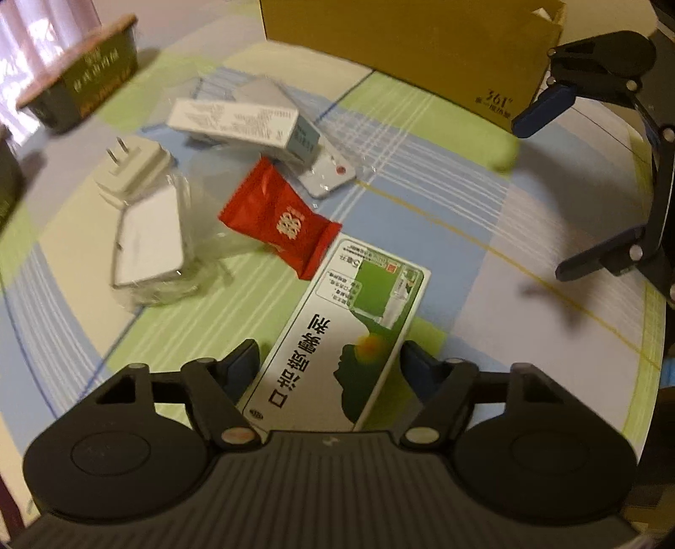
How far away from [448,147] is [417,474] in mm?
254

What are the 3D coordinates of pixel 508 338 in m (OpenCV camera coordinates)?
(0.112, 0.044, 0.173)

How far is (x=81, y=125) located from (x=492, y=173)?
0.48m

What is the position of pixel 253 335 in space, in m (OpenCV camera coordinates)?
(-0.046, 0.039, 0.180)

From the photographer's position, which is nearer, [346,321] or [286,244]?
[346,321]

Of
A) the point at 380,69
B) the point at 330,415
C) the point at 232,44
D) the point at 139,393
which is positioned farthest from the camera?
the point at 232,44

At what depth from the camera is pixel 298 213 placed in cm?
18.7

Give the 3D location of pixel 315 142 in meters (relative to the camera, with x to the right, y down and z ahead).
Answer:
(-0.011, -0.088, 0.208)

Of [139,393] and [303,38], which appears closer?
[139,393]

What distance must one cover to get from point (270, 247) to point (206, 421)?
0.15 m

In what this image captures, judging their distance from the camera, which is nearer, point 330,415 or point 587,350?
point 330,415

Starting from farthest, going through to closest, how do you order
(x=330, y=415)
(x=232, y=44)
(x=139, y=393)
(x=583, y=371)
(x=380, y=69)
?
(x=232, y=44) > (x=380, y=69) > (x=583, y=371) > (x=330, y=415) > (x=139, y=393)

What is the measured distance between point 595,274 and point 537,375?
0.611 ft

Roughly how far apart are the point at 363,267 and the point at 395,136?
0.478 feet

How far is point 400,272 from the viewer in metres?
0.16

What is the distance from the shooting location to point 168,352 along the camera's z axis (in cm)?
17.4

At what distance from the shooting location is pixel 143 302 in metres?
0.19

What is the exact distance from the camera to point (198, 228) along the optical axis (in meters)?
0.19

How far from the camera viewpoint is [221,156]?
0.785ft

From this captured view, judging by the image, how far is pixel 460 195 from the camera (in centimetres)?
22.0

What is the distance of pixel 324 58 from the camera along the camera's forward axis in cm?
30.6

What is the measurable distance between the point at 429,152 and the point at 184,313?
221 mm

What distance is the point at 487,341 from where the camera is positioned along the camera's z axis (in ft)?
0.57
